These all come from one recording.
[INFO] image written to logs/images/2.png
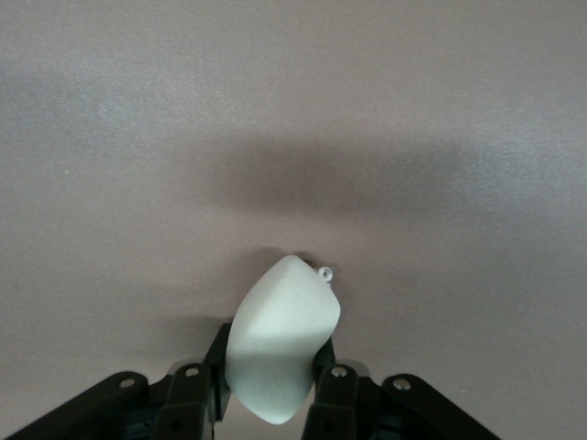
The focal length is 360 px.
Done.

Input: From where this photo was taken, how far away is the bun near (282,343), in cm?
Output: 13.0 centimeters.
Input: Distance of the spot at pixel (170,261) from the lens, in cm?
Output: 15.2 centimeters.
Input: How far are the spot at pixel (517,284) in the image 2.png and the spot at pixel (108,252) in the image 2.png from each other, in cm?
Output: 18.3 centimeters.
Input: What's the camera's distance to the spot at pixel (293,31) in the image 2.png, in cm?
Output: 13.5 centimeters.
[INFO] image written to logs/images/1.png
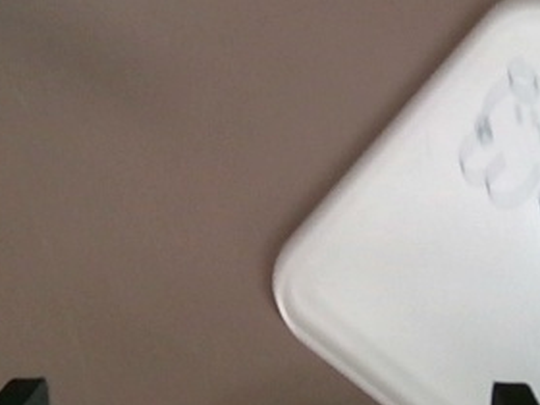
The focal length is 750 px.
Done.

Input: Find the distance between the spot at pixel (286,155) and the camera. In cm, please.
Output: 38.7 centimeters.
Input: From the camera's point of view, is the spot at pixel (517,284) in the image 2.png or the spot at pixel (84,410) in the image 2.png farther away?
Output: The spot at pixel (517,284) in the image 2.png.
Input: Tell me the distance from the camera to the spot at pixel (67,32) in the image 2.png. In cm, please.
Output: 13.1 centimeters.
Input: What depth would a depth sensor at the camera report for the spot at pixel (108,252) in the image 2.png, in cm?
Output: 15.0 centimeters.
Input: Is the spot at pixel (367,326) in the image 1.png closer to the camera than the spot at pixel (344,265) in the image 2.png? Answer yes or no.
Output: No.
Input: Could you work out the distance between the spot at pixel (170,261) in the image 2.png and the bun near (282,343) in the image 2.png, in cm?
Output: 6.1 centimeters.
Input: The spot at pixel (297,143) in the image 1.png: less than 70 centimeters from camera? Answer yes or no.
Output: Yes.
